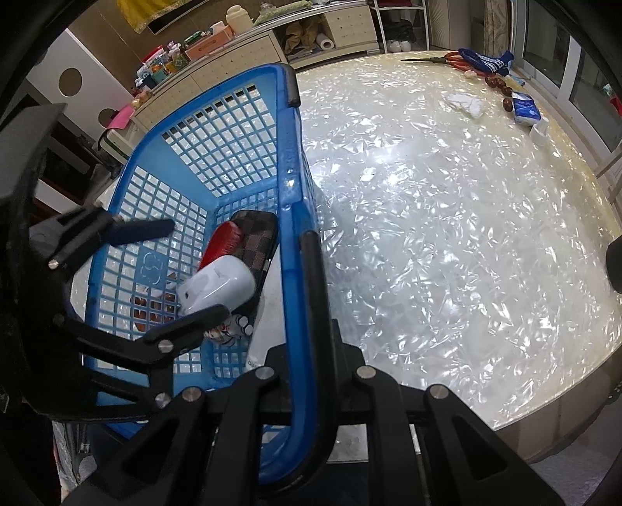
Tell me how far into the scene the crumpled tissue @ [465, 103] sits, measured from the camera.
1. 220 millimetres 2. 328 millimetres
Answer: 1.
Please tell me the depth of the case @ [218, 288] as seen from the camera.
1. 179 millimetres 2. 110 millimetres
Answer: 1.
For this image, is the camera closer to pixel [288, 283] or not, when compared with the small figurine keychain @ [229, 331]?
1. No 2. Yes
Answer: 2.
Is pixel [423, 360] out past 100 millimetres from the camera?
1. Yes 2. No
Answer: 1.
Which one's nearer, pixel [393, 403] or pixel [366, 356]?
1. pixel [366, 356] 2. pixel [393, 403]
Answer: 2.
camera to pixel [322, 380] distance pls
1. 13 millimetres 2. 138 millimetres 3. 29 millimetres 4. 63 millimetres
Answer: 4.
Is pixel [373, 287] located more distant from the camera compared to pixel [148, 353]?
1. Yes 2. No
Answer: 1.
